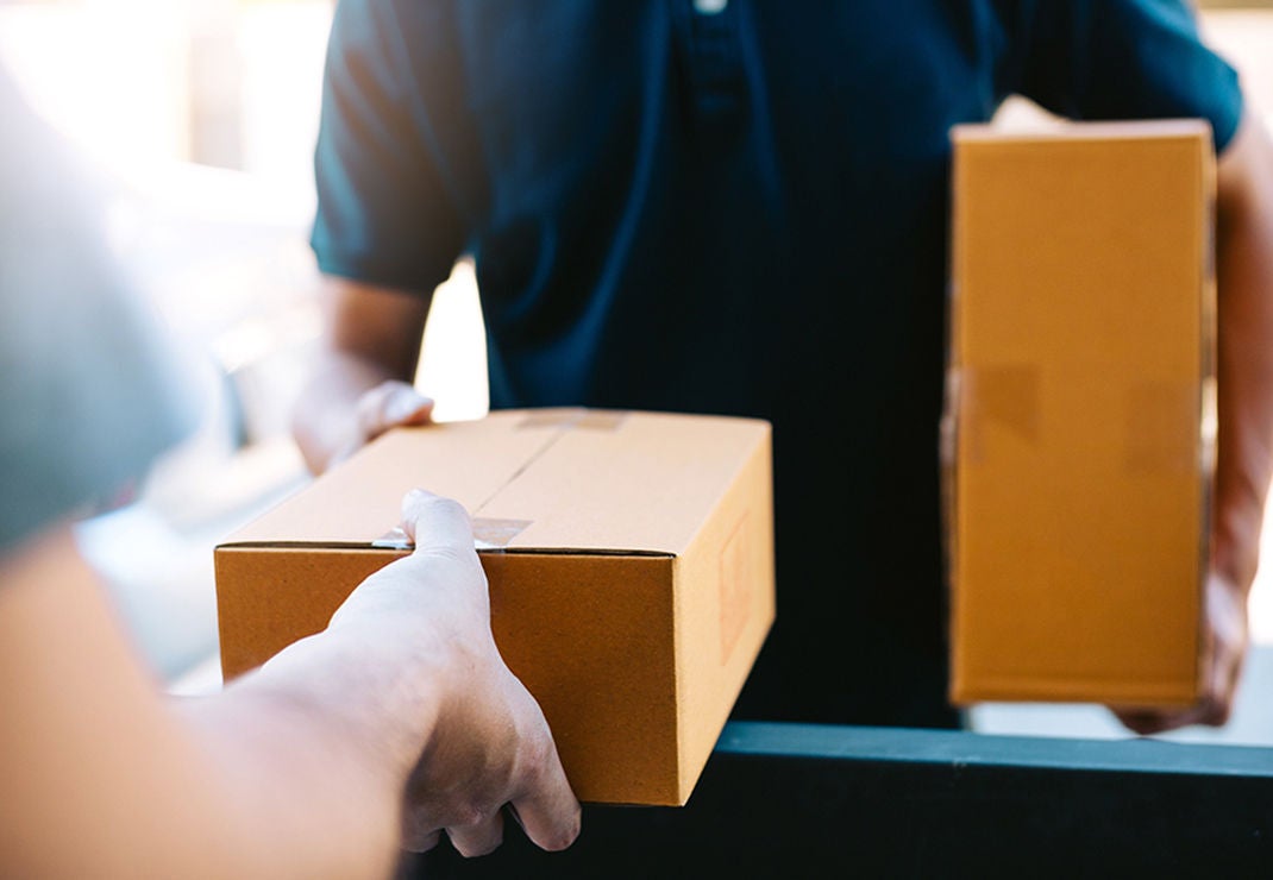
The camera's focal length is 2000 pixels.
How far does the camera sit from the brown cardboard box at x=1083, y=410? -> 4.0 feet
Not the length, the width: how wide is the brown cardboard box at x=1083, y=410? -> 0.5 feet
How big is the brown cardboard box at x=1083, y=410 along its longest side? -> 1.1 feet
